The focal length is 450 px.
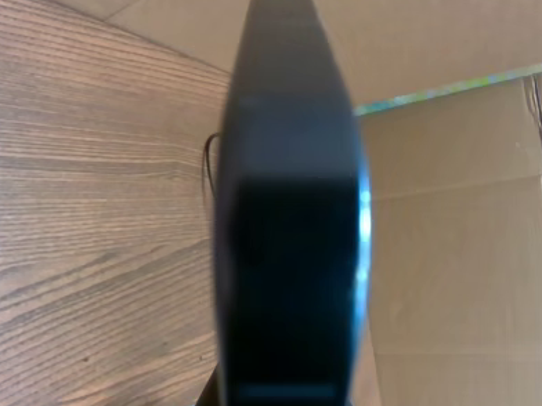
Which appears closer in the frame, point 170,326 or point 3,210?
point 3,210

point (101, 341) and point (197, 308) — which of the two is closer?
point (101, 341)

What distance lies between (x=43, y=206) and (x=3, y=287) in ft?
0.257

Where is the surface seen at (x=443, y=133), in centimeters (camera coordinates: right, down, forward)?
(40.6, -16.5, 104.4)

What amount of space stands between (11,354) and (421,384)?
3.119 ft

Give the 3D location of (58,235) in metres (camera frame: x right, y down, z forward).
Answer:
(-0.195, 0.030, 0.418)

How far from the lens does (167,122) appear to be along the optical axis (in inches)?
22.64

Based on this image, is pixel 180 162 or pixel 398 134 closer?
pixel 180 162

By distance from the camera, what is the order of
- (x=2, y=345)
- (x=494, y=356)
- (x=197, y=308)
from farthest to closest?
(x=494, y=356) > (x=197, y=308) > (x=2, y=345)

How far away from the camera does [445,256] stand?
1.038 m

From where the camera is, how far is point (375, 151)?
1127mm

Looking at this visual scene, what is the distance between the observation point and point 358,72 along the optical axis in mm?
816

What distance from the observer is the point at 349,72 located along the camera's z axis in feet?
2.677

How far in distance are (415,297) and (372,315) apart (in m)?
0.119

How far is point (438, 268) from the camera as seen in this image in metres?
1.044

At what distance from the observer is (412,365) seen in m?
1.071

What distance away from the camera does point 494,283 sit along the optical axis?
0.987 metres

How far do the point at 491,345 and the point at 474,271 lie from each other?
17.0cm

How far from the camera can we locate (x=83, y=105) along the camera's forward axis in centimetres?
46.6

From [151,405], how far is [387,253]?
758 millimetres

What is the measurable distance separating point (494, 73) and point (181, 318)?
821 millimetres

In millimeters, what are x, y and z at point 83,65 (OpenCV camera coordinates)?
(-195, -143, 472)

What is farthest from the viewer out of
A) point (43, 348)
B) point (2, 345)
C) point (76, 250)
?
point (76, 250)
